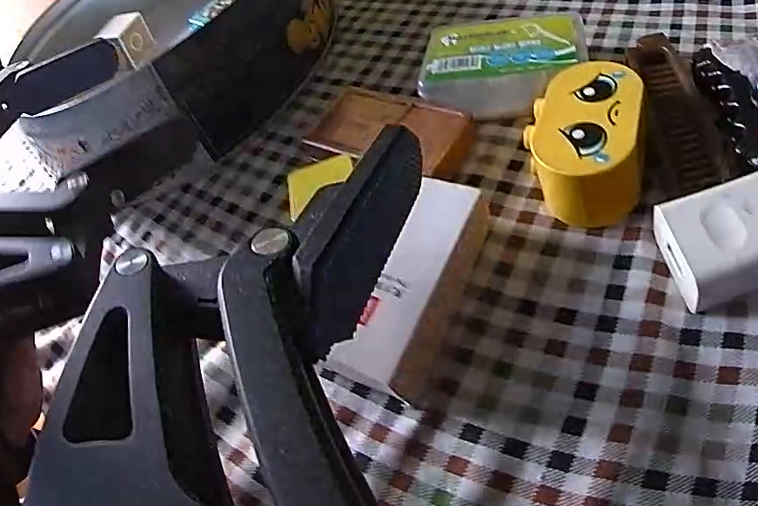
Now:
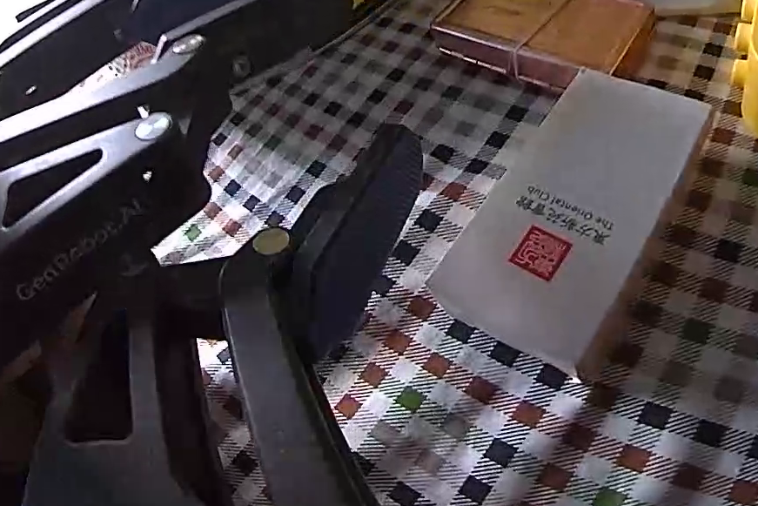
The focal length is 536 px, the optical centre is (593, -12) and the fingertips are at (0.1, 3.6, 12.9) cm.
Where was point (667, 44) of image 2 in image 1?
[488, 144]
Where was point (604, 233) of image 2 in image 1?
[401, 291]
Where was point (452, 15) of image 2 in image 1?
[318, 129]
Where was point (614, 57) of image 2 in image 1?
[434, 160]
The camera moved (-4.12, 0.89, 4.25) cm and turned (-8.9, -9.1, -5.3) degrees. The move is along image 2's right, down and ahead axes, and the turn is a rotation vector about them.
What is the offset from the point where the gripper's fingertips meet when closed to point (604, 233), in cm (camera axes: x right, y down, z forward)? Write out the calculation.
In image 1: (401, 291)
Lens distortion: too large to triangulate
Depth by eye ≈ 11.2 cm
Right of the camera ≈ 0.3 cm
Down from the camera ≈ 5.5 cm
Offset = (right, down, depth) − fingertips = (0.3, 5.5, 11.2) − (0.1, 3.6, 12.9) = (0.2, 1.9, -1.7) cm
Between the fingers? maybe
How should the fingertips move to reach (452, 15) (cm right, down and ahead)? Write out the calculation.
In image 1: (318, 129)
Lens distortion: too large to triangulate
Depth by eye ≈ 19.7 cm
Right of the camera = (x − centre x) × depth ÷ focal length = (452 − 593) × 19.7 ÷ 536 = -5.2 cm
Down from the camera = (y − centre y) × depth ÷ focal length = (15 − (-12)) × 19.7 ÷ 536 = 1.0 cm
Offset = (right, down, depth) − fingertips = (-5.2, 1.0, 19.7) − (0.1, 3.6, 12.9) = (-5.3, -2.6, 6.8) cm
Between the fingers? no
